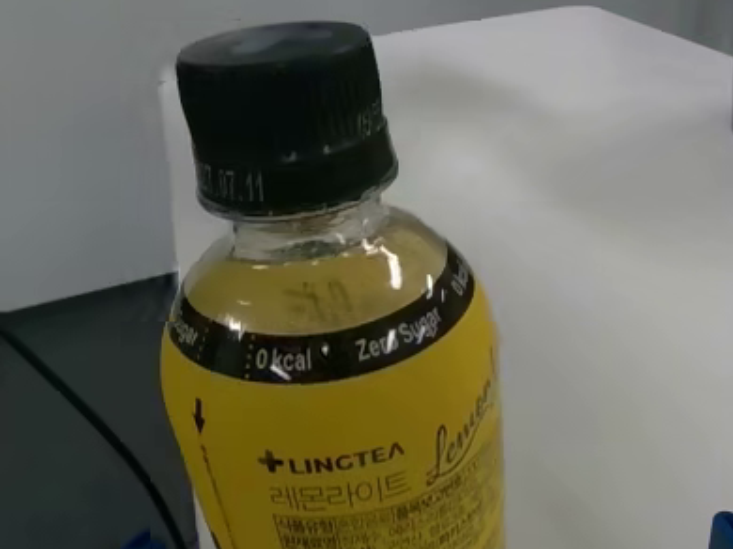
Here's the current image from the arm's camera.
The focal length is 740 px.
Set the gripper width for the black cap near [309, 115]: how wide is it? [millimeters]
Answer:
28 mm.
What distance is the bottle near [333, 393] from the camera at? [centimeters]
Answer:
11.2 cm.
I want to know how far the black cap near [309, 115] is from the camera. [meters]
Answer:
0.102 m.
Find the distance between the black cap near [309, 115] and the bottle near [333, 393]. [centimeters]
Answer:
4.0 cm.
